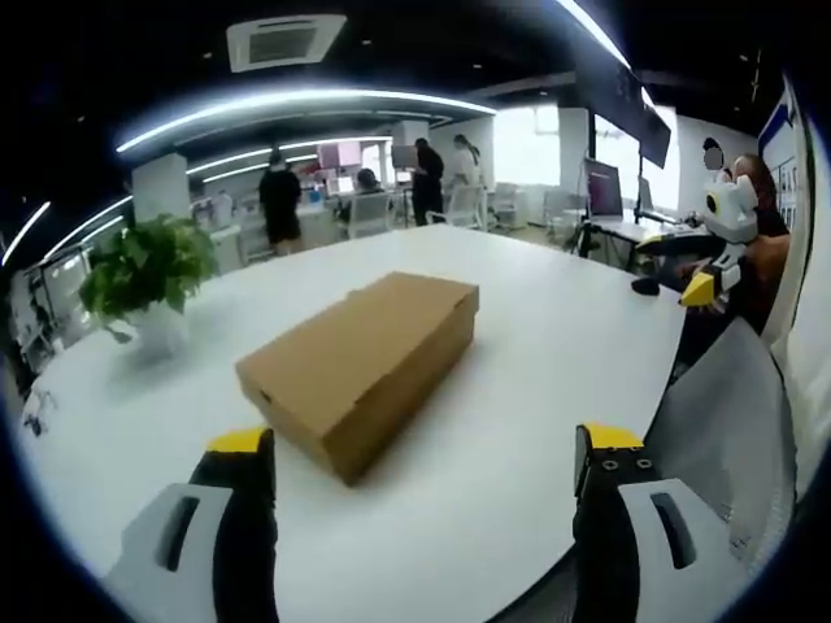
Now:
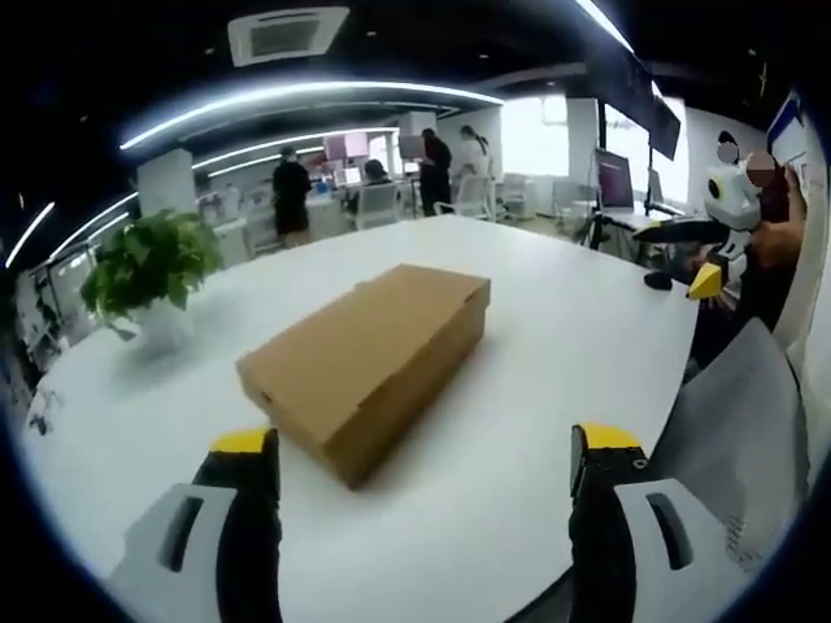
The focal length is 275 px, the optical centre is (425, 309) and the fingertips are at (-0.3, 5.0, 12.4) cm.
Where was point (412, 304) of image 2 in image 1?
[403, 310]
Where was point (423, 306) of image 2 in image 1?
[415, 312]
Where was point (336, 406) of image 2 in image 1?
[332, 404]
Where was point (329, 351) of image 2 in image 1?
[324, 353]
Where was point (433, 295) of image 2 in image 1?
[423, 301]
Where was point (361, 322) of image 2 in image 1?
[355, 327]
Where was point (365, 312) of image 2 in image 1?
[356, 318]
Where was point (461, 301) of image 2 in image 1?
[451, 307]
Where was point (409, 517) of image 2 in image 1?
[403, 513]
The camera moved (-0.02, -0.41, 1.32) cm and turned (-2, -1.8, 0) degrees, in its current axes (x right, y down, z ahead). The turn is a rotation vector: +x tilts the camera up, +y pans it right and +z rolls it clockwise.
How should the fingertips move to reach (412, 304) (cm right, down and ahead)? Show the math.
Match in image 1: (403, 310)
Lens distortion: small
Corrected for the turn = (403, 310) rotated by (2, 1.8, 0) degrees = (412, 300)
Shift in y = 300 - 304 = -4 px, too small to triangulate
Depth: about 32.2 cm
Right of the camera = (x - centre x) * depth / focal length = (412 - 425) * 32.2 / 275 = -1.5 cm
Down from the camera = (y - centre y) * depth / focal length = (304 - 309) * 32.2 / 275 = -0.6 cm
From the fingertips = (right, down, depth) - fingertips = (-1.5, -0.6, 32.2) - (-0.3, 5.0, 12.4) = (-1.2, -5.6, 19.8) cm
Between the fingers? no
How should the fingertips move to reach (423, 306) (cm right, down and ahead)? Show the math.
Match in image 1: (415, 312)
Lens distortion: small
Corrected for the turn = (415, 312) rotated by (2, 1.8, 0) degrees = (424, 302)
Shift in y = 302 - 306 = -4 px, too small to triangulate
Depth: about 31.3 cm
Right of the camera = (x - centre x) * depth / focal length = (423 - 425) * 31.3 / 275 = -0.2 cm
Down from the camera = (y - centre y) * depth / focal length = (306 - 309) * 31.3 / 275 = -0.3 cm
From the fingertips = (right, down, depth) - fingertips = (-0.2, -0.3, 31.3) - (-0.3, 5.0, 12.4) = (0.1, -5.3, 18.9) cm
Between the fingers? no
